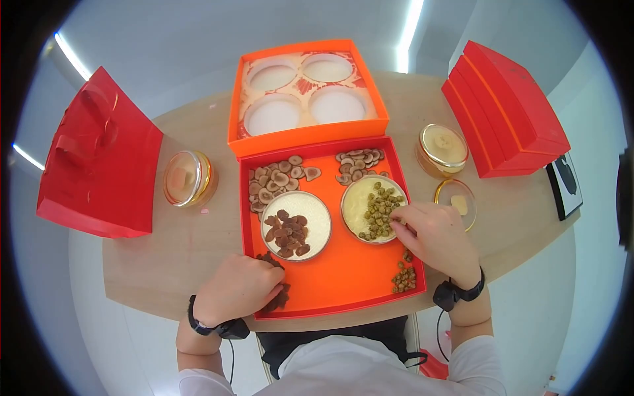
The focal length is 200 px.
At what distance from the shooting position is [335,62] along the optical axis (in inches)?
16.91

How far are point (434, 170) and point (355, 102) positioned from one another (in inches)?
8.65

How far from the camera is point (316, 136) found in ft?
1.132

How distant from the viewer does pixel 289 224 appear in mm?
325

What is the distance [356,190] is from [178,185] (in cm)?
35.2

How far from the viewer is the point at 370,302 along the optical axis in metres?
0.312

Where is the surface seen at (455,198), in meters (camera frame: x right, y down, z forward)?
(0.276, 0.000, 0.355)

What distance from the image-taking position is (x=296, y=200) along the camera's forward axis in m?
0.342

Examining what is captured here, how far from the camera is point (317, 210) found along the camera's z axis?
33.4cm

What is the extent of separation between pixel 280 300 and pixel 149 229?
0.368 meters

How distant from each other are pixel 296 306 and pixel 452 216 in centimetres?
28.7

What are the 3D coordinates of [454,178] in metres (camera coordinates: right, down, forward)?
(0.298, -0.046, 0.384)

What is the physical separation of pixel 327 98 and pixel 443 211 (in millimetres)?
312

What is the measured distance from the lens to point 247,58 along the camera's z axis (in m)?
0.395

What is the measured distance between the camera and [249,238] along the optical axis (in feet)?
1.186

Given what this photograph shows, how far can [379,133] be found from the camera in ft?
1.163

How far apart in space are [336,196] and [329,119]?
0.524ft

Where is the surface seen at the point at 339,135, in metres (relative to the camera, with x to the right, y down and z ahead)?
(0.032, -0.112, 0.348)
